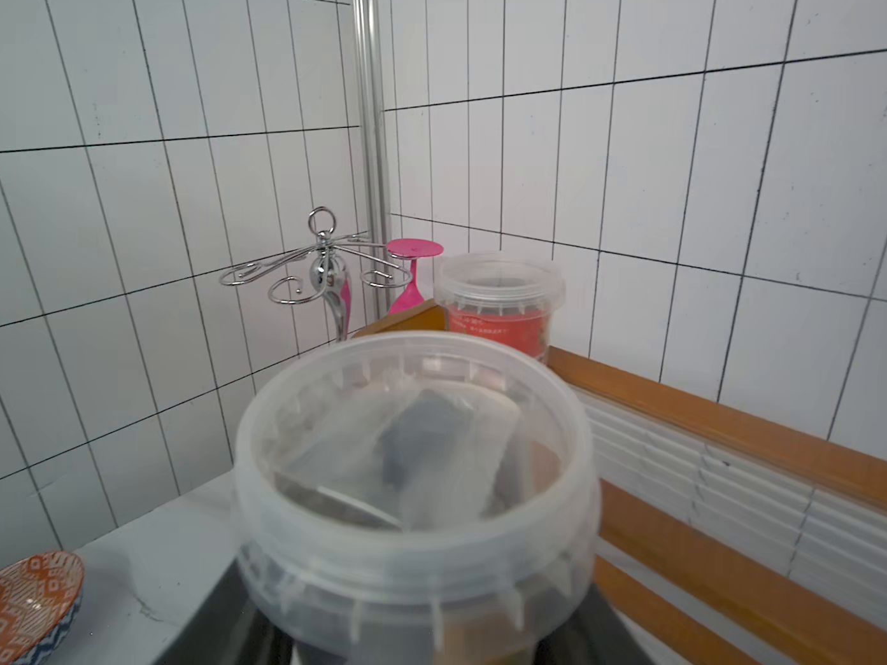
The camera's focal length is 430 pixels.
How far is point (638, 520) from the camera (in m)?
0.16
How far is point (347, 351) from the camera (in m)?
0.11
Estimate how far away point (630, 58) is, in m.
0.41
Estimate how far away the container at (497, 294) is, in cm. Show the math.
Real span ≈ 6.2 cm
Edges: (434, 276), (552, 313)
Span in pixels = √((552 − 434)² + (313 − 276)²) = 124 px
Distance = focal length × real span / span in pixels = 430 × 6.2 / 124 = 21.5 cm
